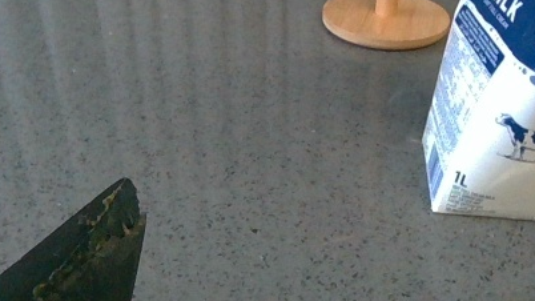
Along the gripper's pointing direction, how far is the fingertip plane from the wooden mug tree at (382, 19)? I need it in cm.
40.2 centimetres

For alignment with the wooden mug tree at (382, 19), what lateral step should the arm take? I need it in cm.
Right: 6.8 centimetres

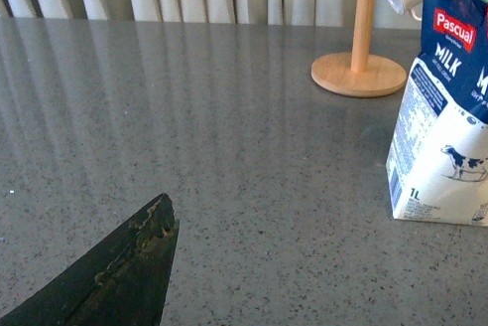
Along the gripper's pointing direction, how far is the fingertip plane from the wooden mug tree at (358, 73)? I need it in cm.
40.5 centimetres

For alignment with the wooden mug tree at (358, 73), what lateral step should the arm take? I need it in cm.
Right: 7.3 centimetres

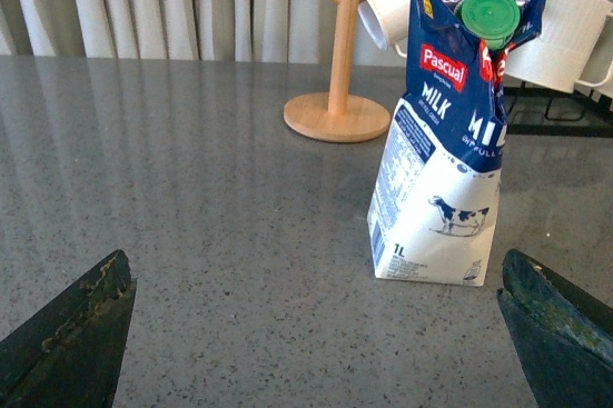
Along the gripper's pointing direction, how far is the fingertip plane from the small white cup at (384, 9)? I need it in cm.
38.9 centimetres

For alignment with the small white cup at (384, 9), what lateral step should the arm take? I need it in cm.
Right: 10.9 centimetres

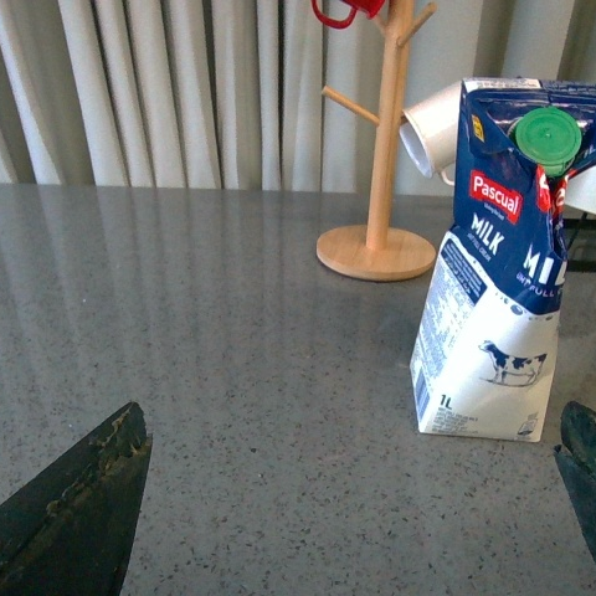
Along the gripper's pointing direction, how far is the fingertip plane from the wooden mug tree at (373, 251)? I need it in cm.
40.4 centimetres

For alignment with the green cap, what lateral step should the arm take? I need it in cm.
Right: 10.7 centimetres

